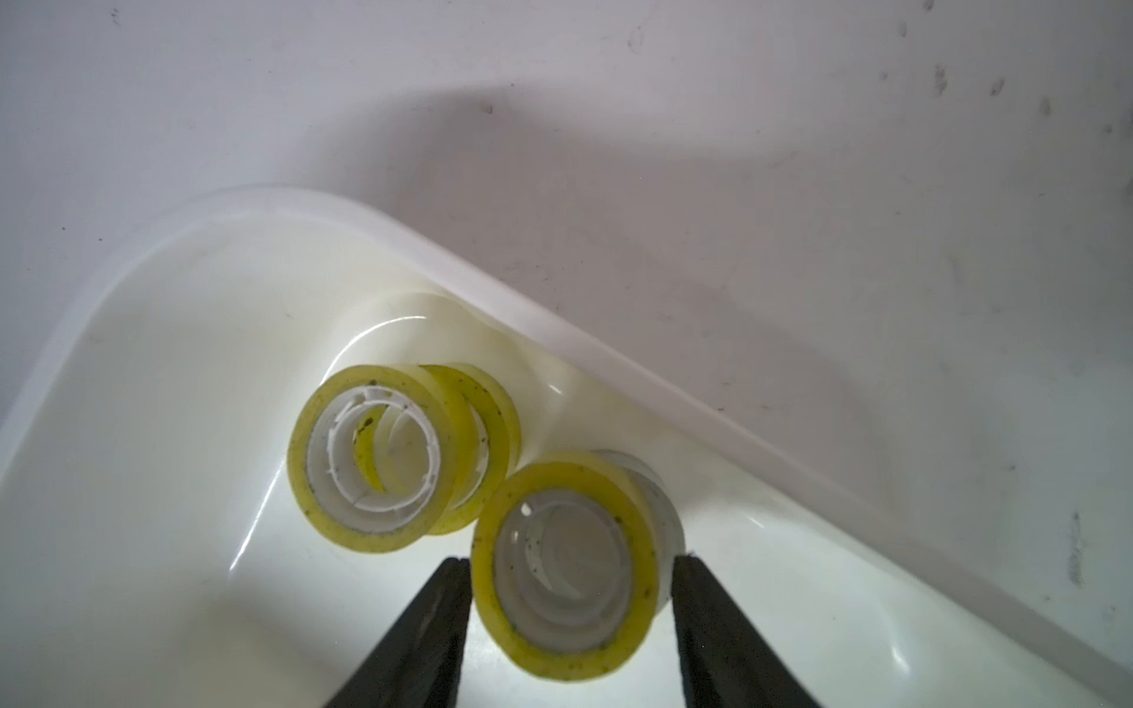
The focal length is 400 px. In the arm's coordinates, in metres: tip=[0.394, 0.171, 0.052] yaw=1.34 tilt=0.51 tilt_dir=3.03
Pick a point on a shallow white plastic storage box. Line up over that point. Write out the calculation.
Shallow white plastic storage box: pixel (184, 245)
Where the gripper would land: (572, 558)
Error right in the image: about -0.074 m
Error up in the image: about 0.068 m
Image right, in the arm's axes = (cos(yaw), sin(yaw)) = (cos(1.34), sin(1.34)) = (0.229, 0.973)
Image up, in the arm's axes = (-sin(yaw), cos(yaw)) = (-0.973, 0.229)
Move = error right * image right + error up * image up = -0.074 * (0.229, 0.973) + 0.068 * (-0.973, 0.229) = (-0.083, -0.056) m
Target = tip + move = (0.394, 0.171) + (-0.083, -0.056) = (0.311, 0.115) m
Distance to move = sqrt((-0.083)^2 + (-0.056)^2) = 0.100 m
Lined up before moving (within 0.02 m)? 0.100 >= 0.02, so no
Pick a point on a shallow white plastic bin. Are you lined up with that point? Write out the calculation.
Shallow white plastic bin: pixel (153, 491)
Where the gripper would land: (572, 558)
Error right in the image: about -0.113 m
Error up in the image: about 0.013 m
Image right, in the arm's axes = (cos(yaw), sin(yaw)) = (cos(1.34), sin(1.34)) = (0.229, 0.973)
Image up, in the arm's axes = (-sin(yaw), cos(yaw)) = (-0.973, 0.229)
Move = error right * image right + error up * image up = -0.113 * (0.229, 0.973) + 0.013 * (-0.973, 0.229) = (-0.039, -0.107) m
Target = tip + move = (0.394, 0.171) + (-0.039, -0.107) = (0.355, 0.064) m
Distance to move = sqrt((-0.039)^2 + (-0.107)^2) = 0.114 m
Lined up (within 0.02 m)? 0.114 >= 0.02, so no
